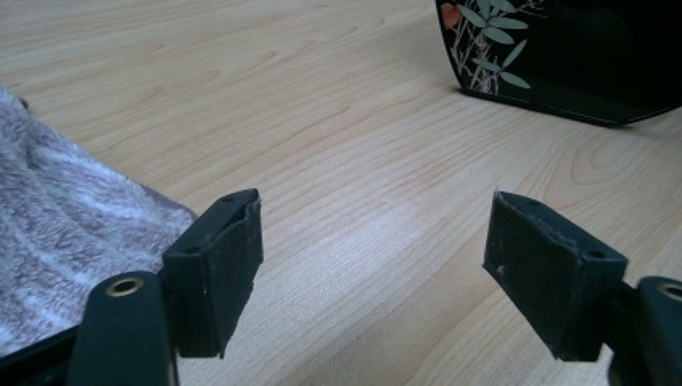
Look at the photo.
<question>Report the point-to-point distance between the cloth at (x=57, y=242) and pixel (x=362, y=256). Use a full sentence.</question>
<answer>Between the cloth at (x=57, y=242) and pixel (x=362, y=256), the distance is 11.3 cm.</answer>
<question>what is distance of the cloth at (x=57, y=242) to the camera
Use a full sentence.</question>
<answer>In camera coordinates, the cloth at (x=57, y=242) has a depth of 11.8 cm.</answer>
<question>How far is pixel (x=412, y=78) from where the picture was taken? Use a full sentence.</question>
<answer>From where the picture was taken, pixel (x=412, y=78) is about 25.9 cm away.</answer>
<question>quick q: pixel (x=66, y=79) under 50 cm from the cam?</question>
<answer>yep</answer>
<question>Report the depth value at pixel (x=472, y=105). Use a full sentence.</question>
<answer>The camera's distance to pixel (x=472, y=105) comes out to 23.8 cm.</answer>
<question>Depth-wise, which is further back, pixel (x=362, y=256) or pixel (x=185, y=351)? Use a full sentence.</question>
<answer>Comparing how far pixel (x=362, y=256) and pixel (x=185, y=351) are from the camera, the farther is pixel (x=362, y=256).</answer>
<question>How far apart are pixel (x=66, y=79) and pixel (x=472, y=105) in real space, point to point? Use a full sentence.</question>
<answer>As the crow flies, pixel (x=66, y=79) to pixel (x=472, y=105) is 28.3 cm.</answer>
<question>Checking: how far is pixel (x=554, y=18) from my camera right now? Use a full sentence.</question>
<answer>The camera is separated from pixel (x=554, y=18) by 19.8 cm.</answer>
